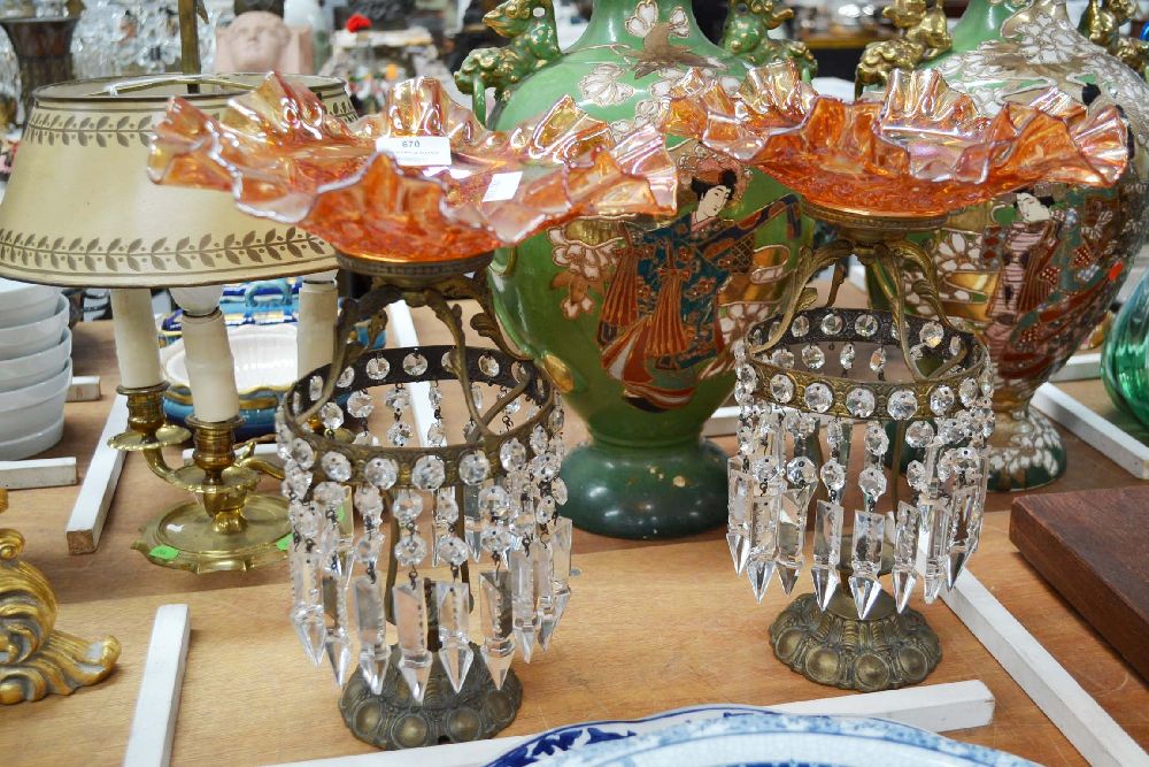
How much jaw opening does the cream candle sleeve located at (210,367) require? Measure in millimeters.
31
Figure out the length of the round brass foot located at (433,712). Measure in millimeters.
100
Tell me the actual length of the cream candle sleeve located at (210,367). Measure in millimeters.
67
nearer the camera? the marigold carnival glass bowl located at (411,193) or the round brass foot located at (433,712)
marigold carnival glass bowl
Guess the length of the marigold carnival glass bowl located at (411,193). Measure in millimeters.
262
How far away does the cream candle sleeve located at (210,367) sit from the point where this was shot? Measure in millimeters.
1197
